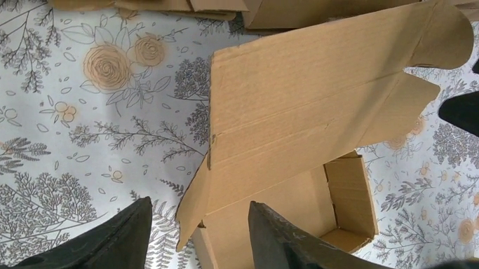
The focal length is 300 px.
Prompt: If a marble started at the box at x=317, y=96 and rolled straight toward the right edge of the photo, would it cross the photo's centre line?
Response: no

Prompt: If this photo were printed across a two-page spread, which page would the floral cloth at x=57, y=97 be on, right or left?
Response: left

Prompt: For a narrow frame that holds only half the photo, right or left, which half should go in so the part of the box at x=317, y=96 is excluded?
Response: left

